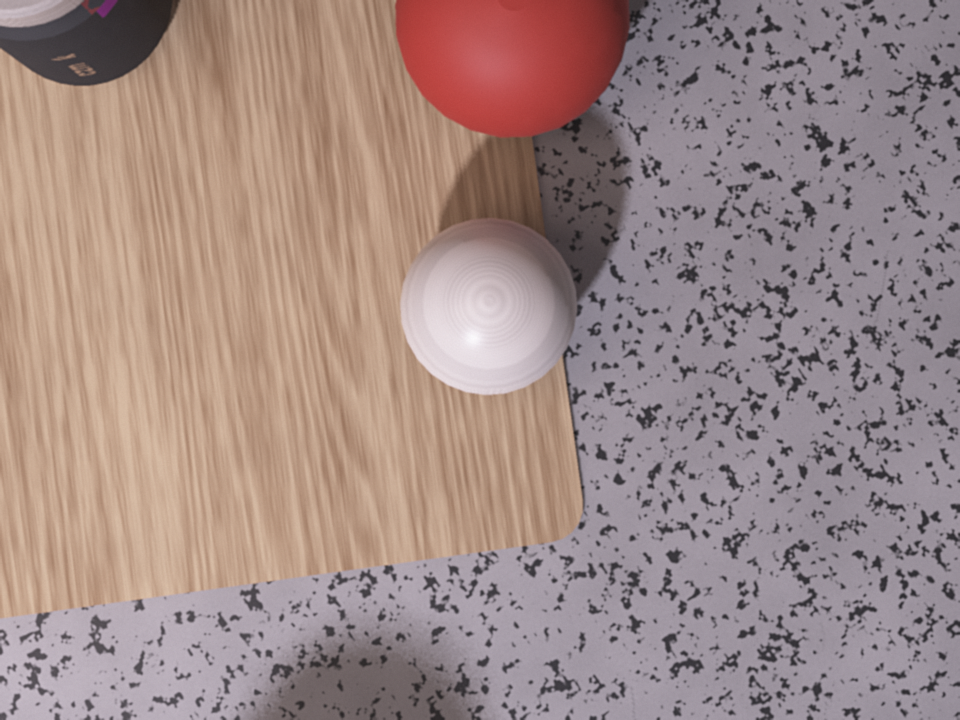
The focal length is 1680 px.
The camera depth at the ball at (488, 306) is 51.2 cm.
The camera sees the spot at (61, 534) at a depth of 56.7 cm.
Measured from the camera, the spot at (362, 452) is 56.8 cm away.
Along the camera's viewing axis, the spot at (573, 641) is 56.8 cm out.
